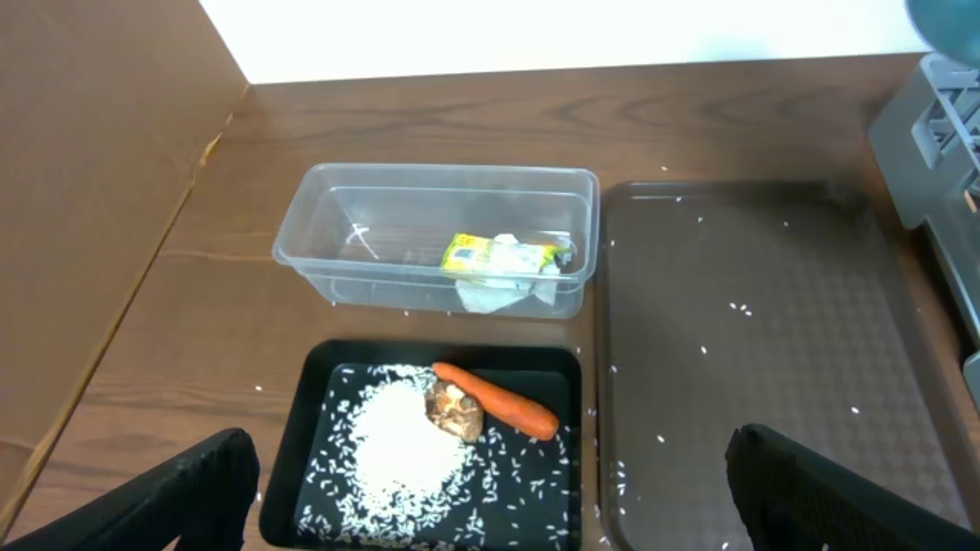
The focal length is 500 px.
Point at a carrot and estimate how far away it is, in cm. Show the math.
Pixel: (506, 404)
Endpoints: (433, 369), (556, 431)
Apparent size = sqrt((556 - 433)**2 + (431 - 369)**2) = 138 px
Physical size ~ 13.4 cm
Distance from the camera = focal length * physical size / apparent size = 500 * 13.4 / 138 = 48.6 cm
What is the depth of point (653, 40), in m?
0.699
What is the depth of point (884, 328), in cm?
47.4
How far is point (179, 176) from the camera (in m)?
0.691
